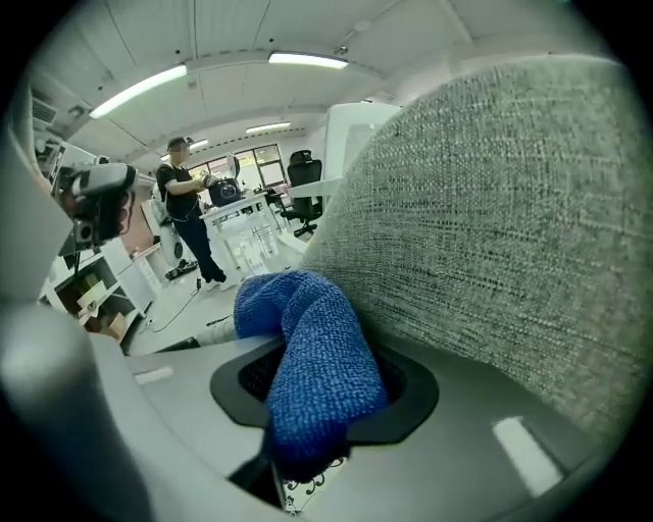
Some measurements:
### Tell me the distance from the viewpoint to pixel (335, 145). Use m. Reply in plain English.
Judging by eye, pixel (335, 145) is 0.26 metres from the camera.

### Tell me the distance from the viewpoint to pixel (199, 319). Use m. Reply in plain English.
Judging by eye, pixel (199, 319) is 1.14 metres from the camera.

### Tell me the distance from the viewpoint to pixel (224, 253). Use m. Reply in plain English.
Judging by eye, pixel (224, 253) is 1.22 metres from the camera.

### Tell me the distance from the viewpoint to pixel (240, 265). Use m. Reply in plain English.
Judging by eye, pixel (240, 265) is 1.96 metres from the camera.

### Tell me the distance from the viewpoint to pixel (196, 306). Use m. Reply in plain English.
Judging by eye, pixel (196, 306) is 1.32 metres from the camera.

